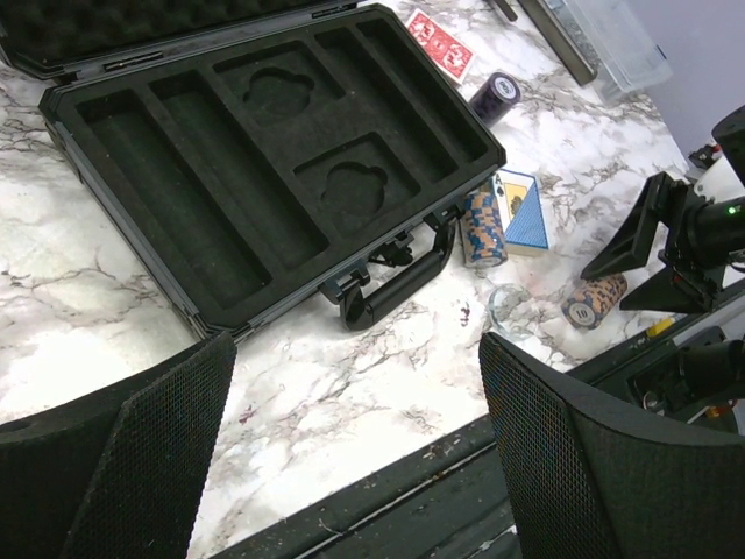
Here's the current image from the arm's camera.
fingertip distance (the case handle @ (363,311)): 21.5 cm
